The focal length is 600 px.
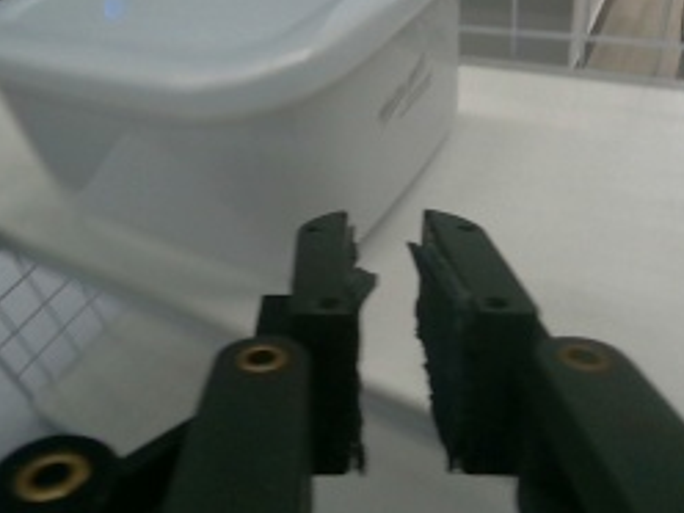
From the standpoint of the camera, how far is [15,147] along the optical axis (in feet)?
0.81

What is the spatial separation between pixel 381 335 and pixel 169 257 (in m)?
0.07

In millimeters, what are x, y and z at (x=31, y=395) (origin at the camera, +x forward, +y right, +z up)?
(394, -204, -91)

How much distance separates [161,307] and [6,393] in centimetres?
31.0

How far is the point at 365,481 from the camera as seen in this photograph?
0.32m

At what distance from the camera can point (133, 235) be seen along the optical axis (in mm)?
189

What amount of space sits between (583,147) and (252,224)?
0.376 feet

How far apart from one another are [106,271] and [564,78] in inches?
7.03

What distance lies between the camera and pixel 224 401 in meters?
0.07

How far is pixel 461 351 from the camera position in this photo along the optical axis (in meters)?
0.07

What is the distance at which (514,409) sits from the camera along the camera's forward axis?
0.07m

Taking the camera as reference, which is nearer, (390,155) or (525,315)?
(525,315)

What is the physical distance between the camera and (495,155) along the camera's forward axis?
202mm

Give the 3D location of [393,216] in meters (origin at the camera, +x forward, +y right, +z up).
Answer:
(0.185, 0.016, 0.012)

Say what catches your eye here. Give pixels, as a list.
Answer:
- lid overhang (222, 75)

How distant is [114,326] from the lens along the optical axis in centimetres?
42.0

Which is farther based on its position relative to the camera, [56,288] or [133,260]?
[56,288]

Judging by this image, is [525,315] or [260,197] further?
[260,197]
